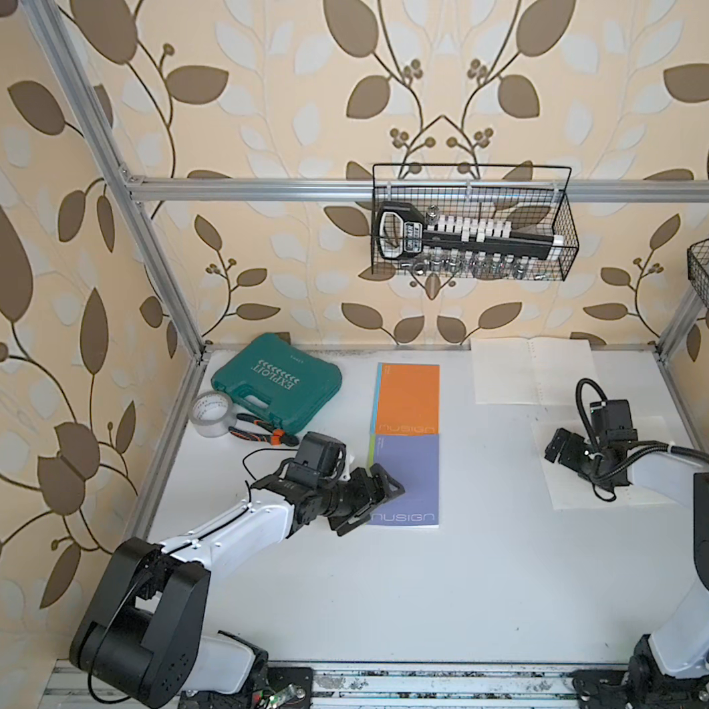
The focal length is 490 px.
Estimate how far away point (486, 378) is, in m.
1.175
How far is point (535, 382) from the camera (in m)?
1.155
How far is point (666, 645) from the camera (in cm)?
65.3
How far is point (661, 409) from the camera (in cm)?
111.4
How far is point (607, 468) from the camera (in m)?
0.745
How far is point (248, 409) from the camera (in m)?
1.085
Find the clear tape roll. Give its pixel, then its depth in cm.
(213, 413), 110.3 cm
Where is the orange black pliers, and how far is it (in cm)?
(274, 437), 105.1 cm
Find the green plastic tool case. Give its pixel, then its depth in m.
(268, 379), 1.106 m
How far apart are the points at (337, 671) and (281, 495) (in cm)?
35.5
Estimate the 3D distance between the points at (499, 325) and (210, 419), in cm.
71.4
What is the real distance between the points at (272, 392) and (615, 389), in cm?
78.5
